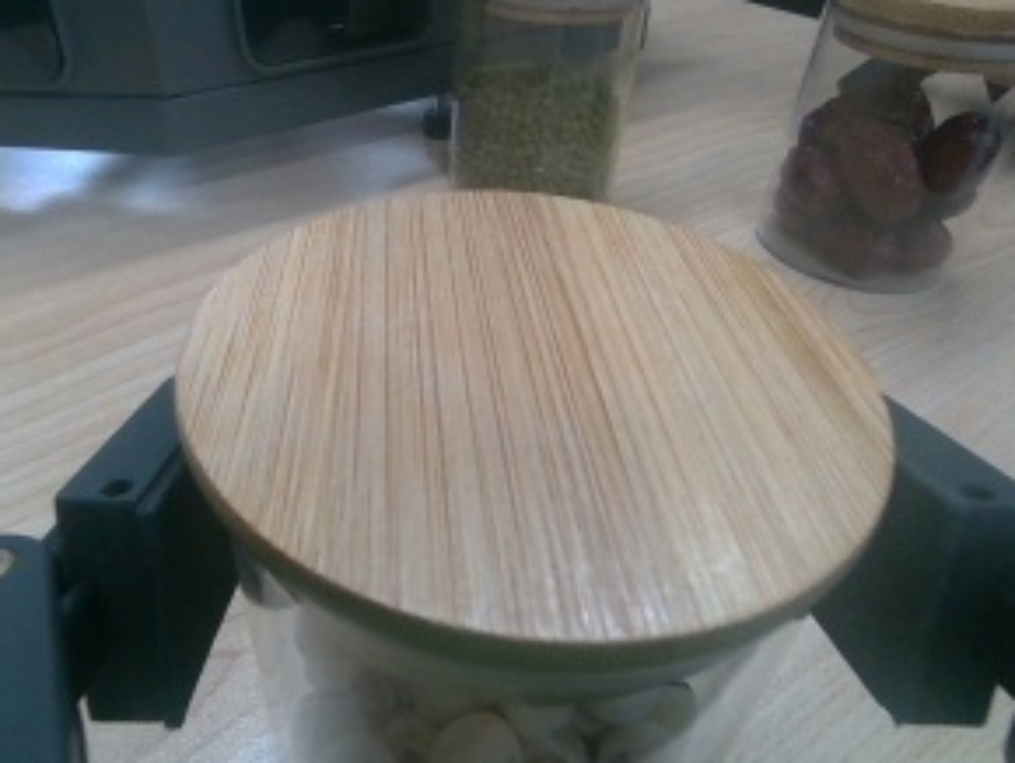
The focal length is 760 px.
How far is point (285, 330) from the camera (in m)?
0.066
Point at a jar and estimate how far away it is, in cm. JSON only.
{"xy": [943, 33], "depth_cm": 20.2}
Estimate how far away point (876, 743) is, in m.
0.131
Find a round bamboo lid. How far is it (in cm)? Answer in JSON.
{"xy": [537, 428], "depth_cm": 5.7}
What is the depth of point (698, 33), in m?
0.500
